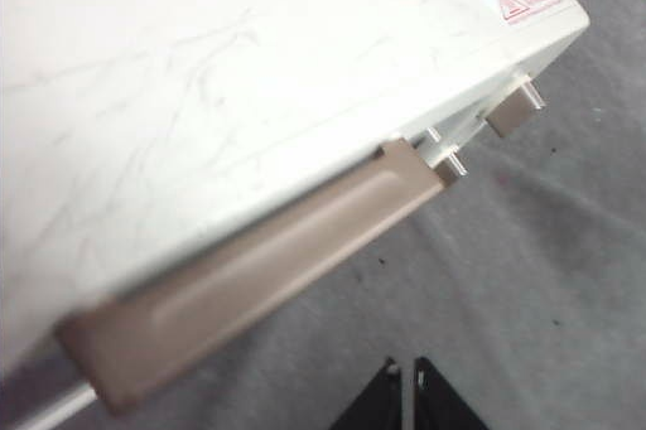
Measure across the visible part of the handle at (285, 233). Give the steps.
Actual span ≈ 13.4 cm
Endpoints: (82, 374), (411, 146)
Span in pixels = √((411 - 82)² + (374 - 146)²) = 400 px
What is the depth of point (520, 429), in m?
0.42
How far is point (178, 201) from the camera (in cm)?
15.9
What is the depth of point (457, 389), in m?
0.41
